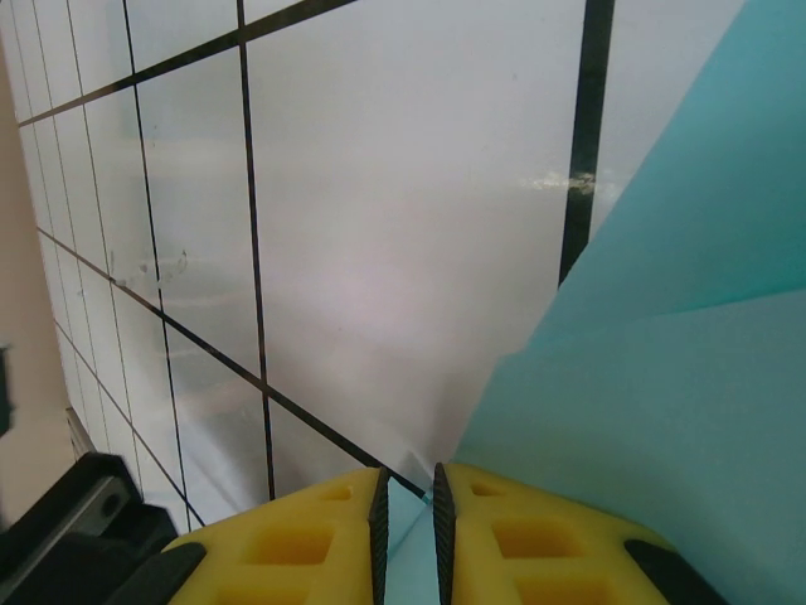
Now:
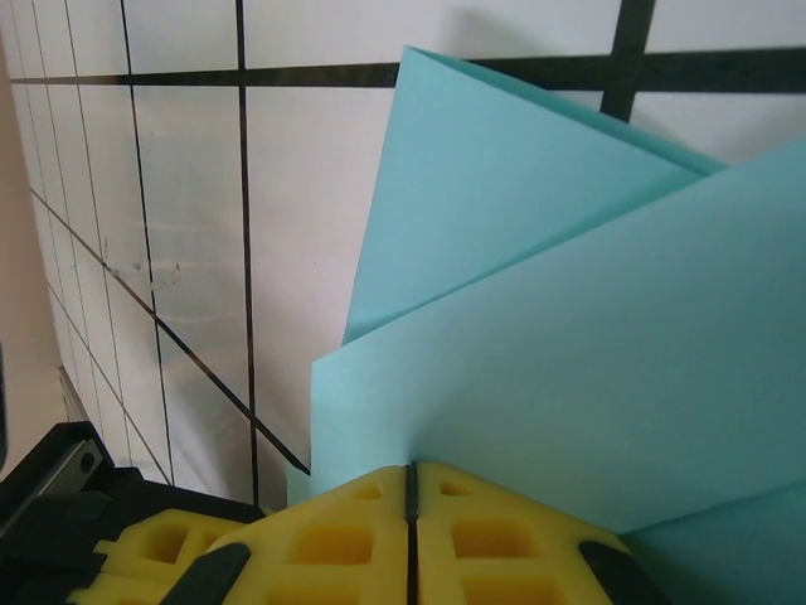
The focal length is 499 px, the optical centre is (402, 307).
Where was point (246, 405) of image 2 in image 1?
[257, 378]
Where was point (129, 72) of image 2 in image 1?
[132, 71]
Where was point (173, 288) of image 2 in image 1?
[180, 279]
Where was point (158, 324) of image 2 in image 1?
[165, 322]
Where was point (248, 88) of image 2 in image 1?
[248, 44]
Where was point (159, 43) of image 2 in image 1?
[161, 33]
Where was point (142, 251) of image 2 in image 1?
[149, 249]
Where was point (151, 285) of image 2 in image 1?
[158, 283]
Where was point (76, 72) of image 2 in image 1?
[81, 93]
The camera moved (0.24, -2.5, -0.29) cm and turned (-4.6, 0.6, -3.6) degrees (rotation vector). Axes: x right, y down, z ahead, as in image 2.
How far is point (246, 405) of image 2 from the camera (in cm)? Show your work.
Match in image 1: (257, 378)
Lens distortion: small
With the camera's turn undone = (257, 378) rotated by (4.6, -0.6, 3.6) degrees = (250, 328)
Disparity in y = 328 - 405 = -77 px
Pixels from centre = 328 - 307 = 21 px
Depth = (focal length × move down - pixels from centre × move ahead) / disparity = (499 × (-2.5) - 21 × (-0.29)) / (-77) = (-1247.5 - (-6.09)) / (-77) = -1241.41 / (-77) = 16.1 cm
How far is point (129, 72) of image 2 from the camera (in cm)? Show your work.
Match in image 1: (132, 71)
Lens distortion: small
With the camera's turn undone = (132, 71) rotated by (4.6, -0.6, 3.6) degrees = (130, 1)
Disparity in y = 1 - 72 = -71 px
Pixels from centre = 1 - 307 = -306 px
Depth = (focal length × move down - pixels from centre × move ahead) / disparity = (499 × (-2.5) - (-306) × (-0.29)) / (-71) = (-1247.5 - 88.74) / (-71) = -1336.24 / (-71) = 18.8 cm
